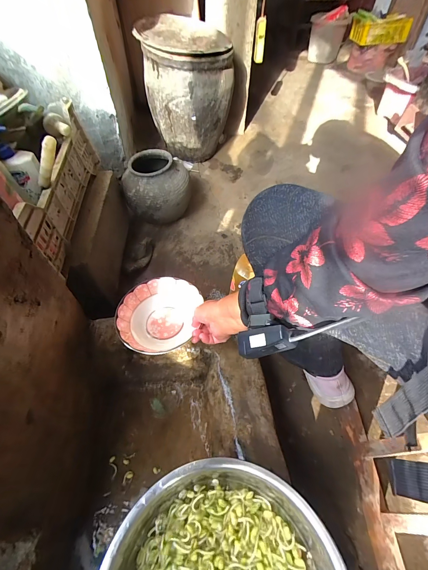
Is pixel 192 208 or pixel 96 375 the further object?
pixel 192 208

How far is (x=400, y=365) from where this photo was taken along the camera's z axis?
0.963ft

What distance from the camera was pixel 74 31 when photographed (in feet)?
2.321

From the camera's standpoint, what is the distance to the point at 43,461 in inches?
14.97

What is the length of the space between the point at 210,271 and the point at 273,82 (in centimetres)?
151.9

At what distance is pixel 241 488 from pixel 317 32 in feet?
8.660

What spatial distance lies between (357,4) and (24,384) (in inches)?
109.78

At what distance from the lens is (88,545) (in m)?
0.447

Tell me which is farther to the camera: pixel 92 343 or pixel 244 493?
pixel 92 343

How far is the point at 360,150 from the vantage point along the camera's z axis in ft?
4.034

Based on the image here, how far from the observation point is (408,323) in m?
0.283

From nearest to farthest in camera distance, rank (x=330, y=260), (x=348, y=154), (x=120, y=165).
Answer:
(x=330, y=260), (x=120, y=165), (x=348, y=154)

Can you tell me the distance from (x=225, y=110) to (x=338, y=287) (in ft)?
3.366

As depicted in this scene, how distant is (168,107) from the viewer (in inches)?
38.19

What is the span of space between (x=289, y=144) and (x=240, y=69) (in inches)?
14.94

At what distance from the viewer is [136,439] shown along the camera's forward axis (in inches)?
21.50

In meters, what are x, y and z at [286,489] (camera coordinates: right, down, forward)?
(0.088, 0.248, 0.326)

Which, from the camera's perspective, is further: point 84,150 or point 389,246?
point 84,150

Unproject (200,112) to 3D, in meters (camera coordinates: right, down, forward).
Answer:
(-0.047, -0.621, 0.967)

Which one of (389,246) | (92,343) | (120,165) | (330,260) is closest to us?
(389,246)

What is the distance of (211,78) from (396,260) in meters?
0.973

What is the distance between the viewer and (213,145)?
45.52 inches

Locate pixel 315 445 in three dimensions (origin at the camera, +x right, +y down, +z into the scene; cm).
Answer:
(21.3, 33.6, 56.2)
